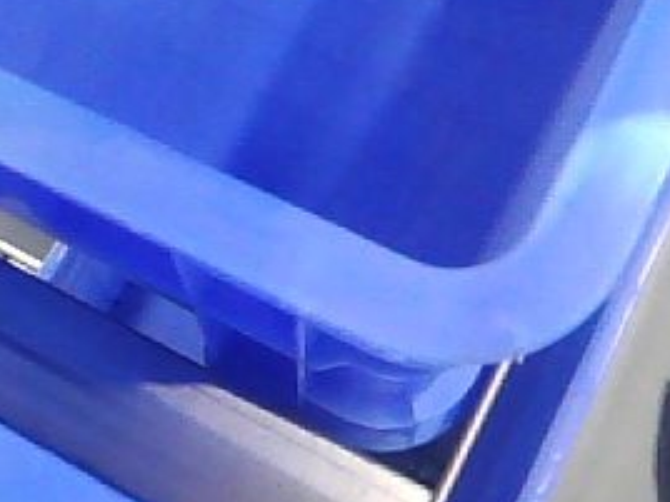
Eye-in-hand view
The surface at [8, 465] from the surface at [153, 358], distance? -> Around 0.142 metres.
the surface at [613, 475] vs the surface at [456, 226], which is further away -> The surface at [613, 475].
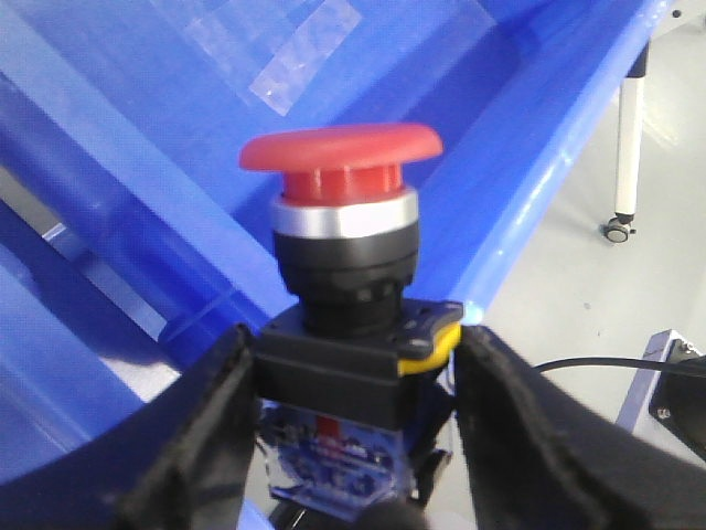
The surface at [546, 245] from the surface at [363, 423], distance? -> Around 1.333 metres.
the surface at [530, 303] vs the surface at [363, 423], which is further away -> The surface at [530, 303].
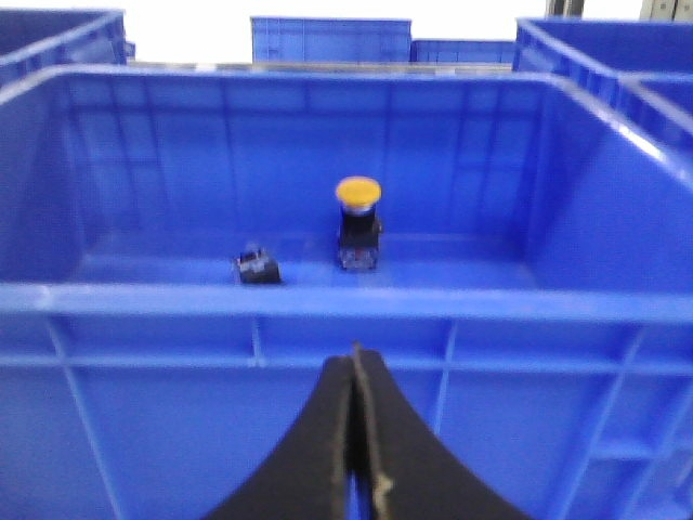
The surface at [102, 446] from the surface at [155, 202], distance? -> Around 0.289 metres.
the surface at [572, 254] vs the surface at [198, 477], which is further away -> The surface at [572, 254].
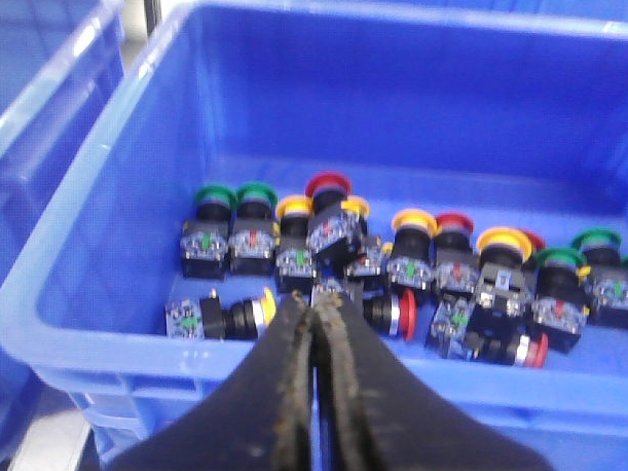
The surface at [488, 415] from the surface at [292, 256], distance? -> Around 0.206 metres.
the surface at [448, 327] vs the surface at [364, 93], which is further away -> The surface at [364, 93].
